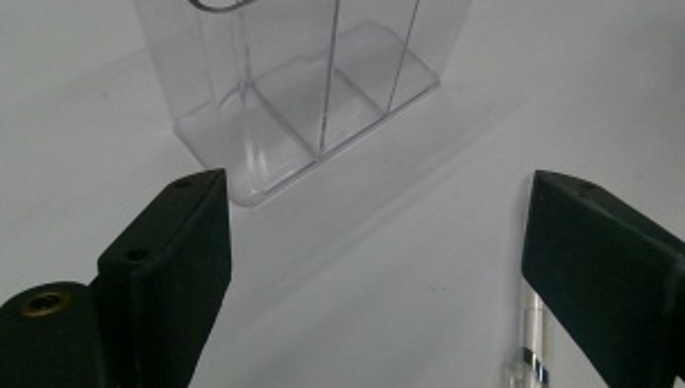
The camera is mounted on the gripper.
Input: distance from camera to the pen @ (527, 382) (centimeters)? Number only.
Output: 18.1
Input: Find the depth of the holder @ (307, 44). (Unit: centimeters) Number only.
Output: 15.6
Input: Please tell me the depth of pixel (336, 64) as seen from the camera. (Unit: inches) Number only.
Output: 7.0
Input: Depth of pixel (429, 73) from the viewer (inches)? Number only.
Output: 9.4
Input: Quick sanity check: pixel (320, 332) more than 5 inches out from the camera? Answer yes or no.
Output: yes
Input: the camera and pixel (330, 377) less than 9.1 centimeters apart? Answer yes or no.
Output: no
